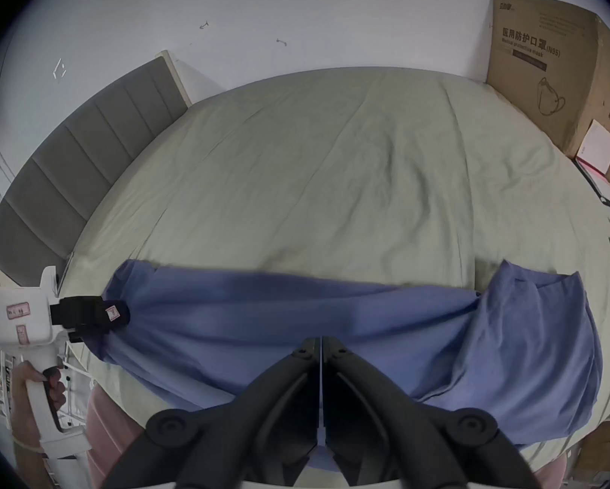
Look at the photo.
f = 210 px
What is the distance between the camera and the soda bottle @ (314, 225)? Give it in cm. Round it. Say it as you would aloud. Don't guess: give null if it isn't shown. null
